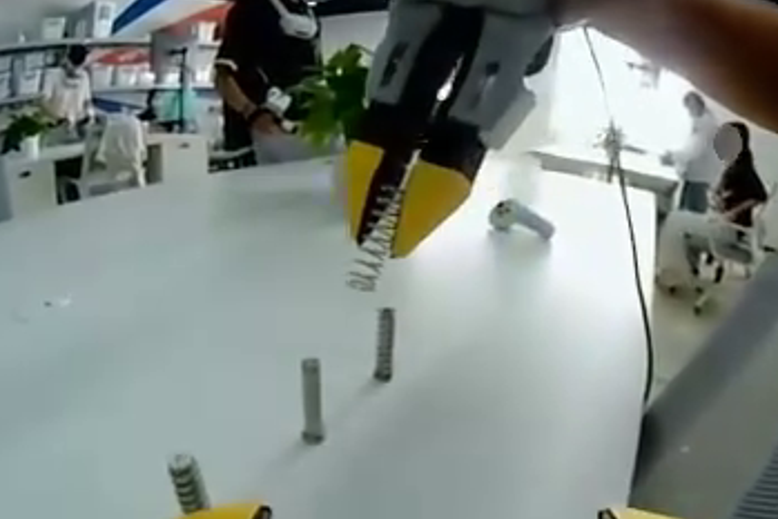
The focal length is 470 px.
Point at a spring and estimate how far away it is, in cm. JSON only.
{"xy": [382, 232], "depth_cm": 21.5}
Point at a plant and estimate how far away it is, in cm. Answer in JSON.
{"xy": [333, 92], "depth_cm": 81.1}
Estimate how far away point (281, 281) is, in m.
0.54
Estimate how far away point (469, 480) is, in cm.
27.3
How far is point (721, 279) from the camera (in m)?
3.50
